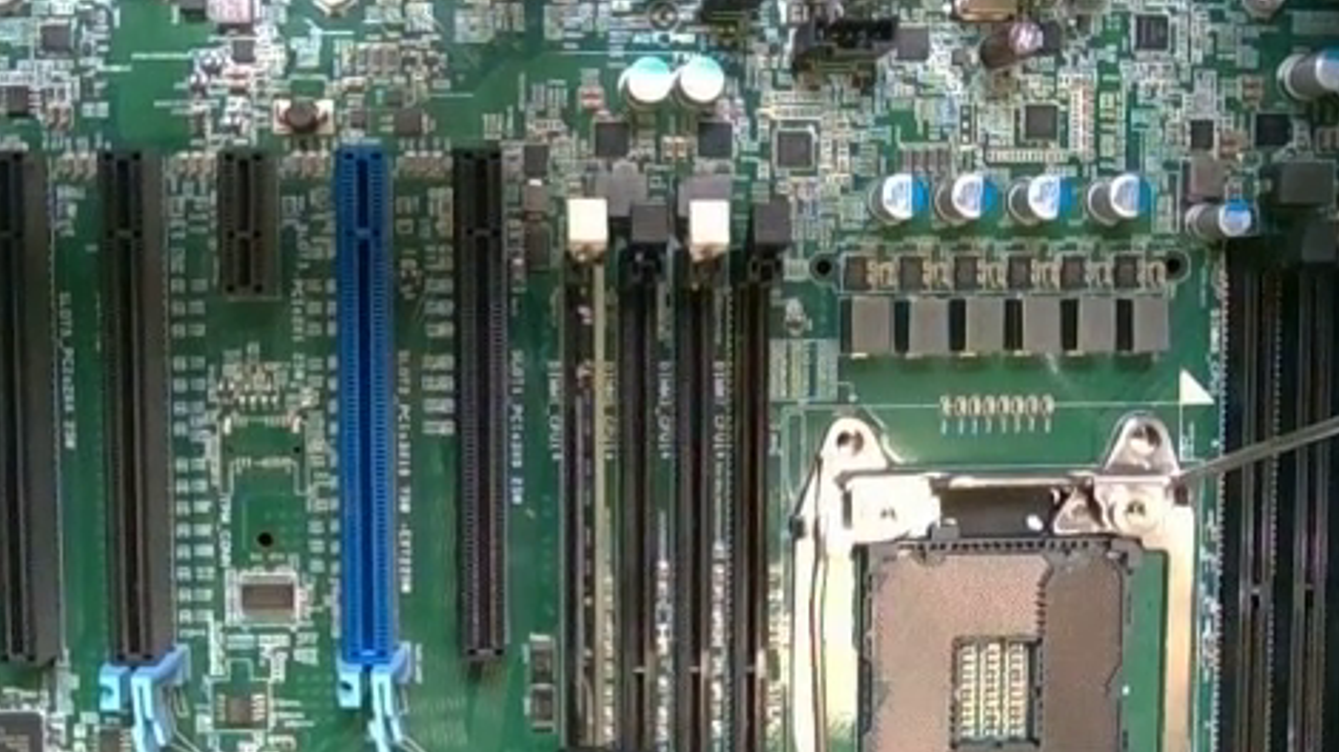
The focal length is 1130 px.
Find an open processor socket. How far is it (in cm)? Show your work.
Pixel: (987, 662)
Edge pixels: (790, 662), (1192, 662)
Size in the image = 1192 - 790 = 402 px
True size: about 7.8 cm
Depth = focal length * true size / size in the image = 1130 * 7.8 / 402 = 21.9 cm
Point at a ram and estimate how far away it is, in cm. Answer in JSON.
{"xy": [636, 522], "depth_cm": 20.8}
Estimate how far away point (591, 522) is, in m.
0.21
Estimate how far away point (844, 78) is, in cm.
20.7
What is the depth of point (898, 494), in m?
0.21
